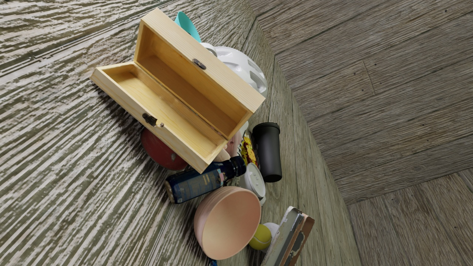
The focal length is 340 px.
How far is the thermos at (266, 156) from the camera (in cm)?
125.3
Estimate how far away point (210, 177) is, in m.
0.628
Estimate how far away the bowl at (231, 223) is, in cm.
69.1
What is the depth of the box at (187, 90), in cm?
62.0
